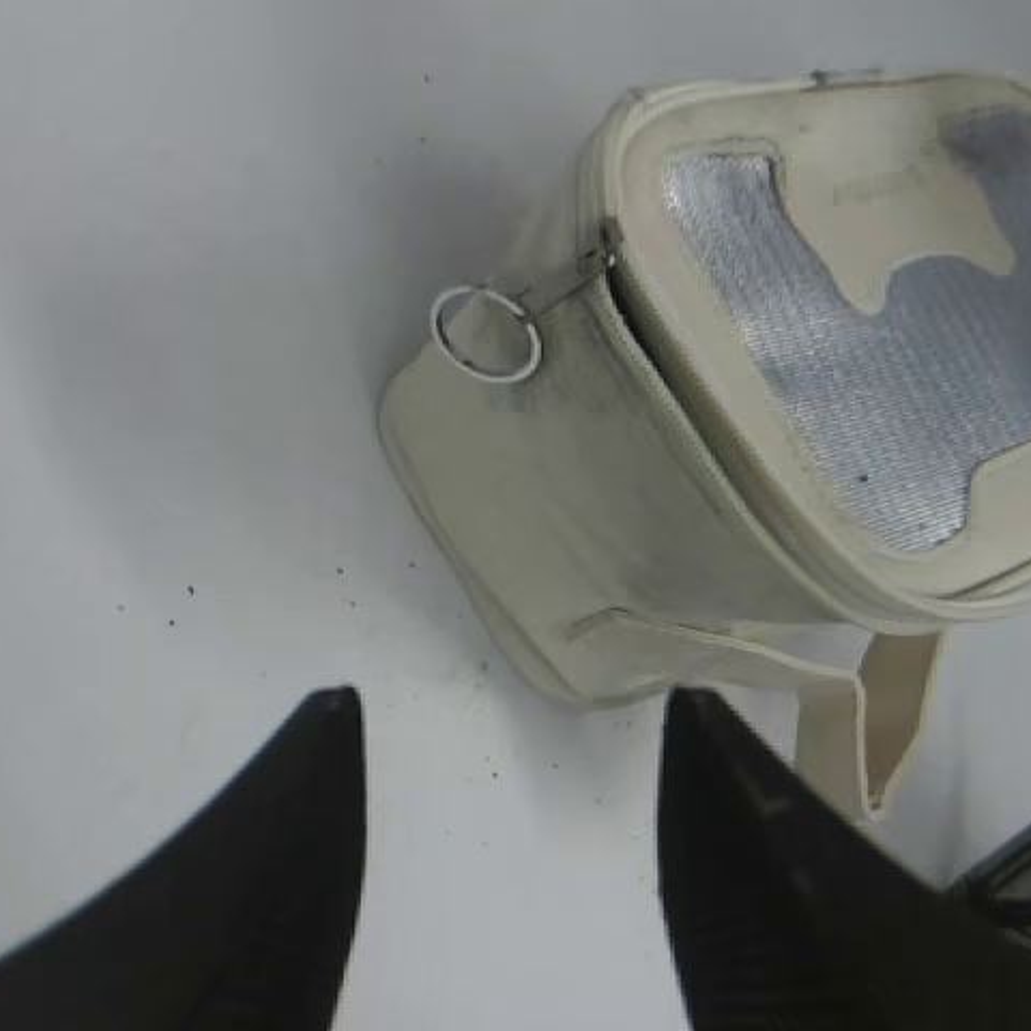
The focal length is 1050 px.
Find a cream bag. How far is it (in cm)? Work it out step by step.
Position in the image: (705, 492)
Edges: (566, 183), (1016, 604)
Span in pixels = √((1016 - 566)² + (604 - 183)²) = 616 px
Real span ≈ 14.5 cm
Distance = focal length × real span / span in pixels = 1050 × 14.5 / 616 = 24.7 cm
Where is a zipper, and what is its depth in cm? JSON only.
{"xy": [611, 256], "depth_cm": 23.3}
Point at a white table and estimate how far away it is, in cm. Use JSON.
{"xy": [80, 323], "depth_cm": 32.2}
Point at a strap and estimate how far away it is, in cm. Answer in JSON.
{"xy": [888, 720], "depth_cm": 31.3}
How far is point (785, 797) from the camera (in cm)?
9.1
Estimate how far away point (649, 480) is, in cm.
24.1
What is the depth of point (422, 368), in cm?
31.6
